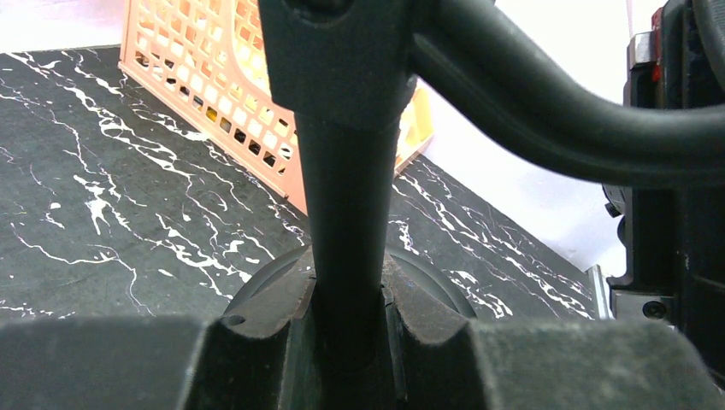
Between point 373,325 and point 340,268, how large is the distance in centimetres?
2.8

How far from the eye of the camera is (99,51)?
429 millimetres

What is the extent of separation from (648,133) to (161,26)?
1.461ft

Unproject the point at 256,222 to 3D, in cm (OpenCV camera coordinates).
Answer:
(-9.5, 1.3, 35.2)

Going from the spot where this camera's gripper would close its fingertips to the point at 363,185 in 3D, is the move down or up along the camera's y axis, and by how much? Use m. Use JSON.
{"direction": "up", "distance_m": 0.022}

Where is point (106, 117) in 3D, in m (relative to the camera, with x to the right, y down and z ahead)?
(-0.245, -0.090, 0.359)

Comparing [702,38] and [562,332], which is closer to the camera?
[562,332]

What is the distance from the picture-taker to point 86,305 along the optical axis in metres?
0.23

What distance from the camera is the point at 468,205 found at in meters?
0.58

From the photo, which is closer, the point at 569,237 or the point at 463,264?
the point at 463,264

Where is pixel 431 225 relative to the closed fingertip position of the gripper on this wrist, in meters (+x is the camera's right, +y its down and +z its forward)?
(0.102, 0.005, 0.340)

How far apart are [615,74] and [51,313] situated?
66.3 cm

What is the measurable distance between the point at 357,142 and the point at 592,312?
59.1 cm

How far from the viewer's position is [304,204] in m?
0.39

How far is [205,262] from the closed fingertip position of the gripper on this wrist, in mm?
191

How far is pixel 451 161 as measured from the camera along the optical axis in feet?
2.13

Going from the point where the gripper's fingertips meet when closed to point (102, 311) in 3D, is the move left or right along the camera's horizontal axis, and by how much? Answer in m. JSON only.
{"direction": "left", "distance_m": 0.162}

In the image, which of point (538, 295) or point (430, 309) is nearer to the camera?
point (430, 309)

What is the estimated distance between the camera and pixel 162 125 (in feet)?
1.27

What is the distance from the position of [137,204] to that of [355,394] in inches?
10.59

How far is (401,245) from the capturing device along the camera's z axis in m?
0.42

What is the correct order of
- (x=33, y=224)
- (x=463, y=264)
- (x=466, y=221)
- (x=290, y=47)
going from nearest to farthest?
(x=290, y=47) → (x=33, y=224) → (x=463, y=264) → (x=466, y=221)

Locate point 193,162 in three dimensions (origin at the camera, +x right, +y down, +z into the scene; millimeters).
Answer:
(-163, -46, 371)

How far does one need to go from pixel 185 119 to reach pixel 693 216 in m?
0.43

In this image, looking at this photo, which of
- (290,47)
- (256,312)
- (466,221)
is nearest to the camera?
(290,47)

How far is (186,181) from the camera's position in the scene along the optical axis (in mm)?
348

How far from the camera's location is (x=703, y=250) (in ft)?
0.32
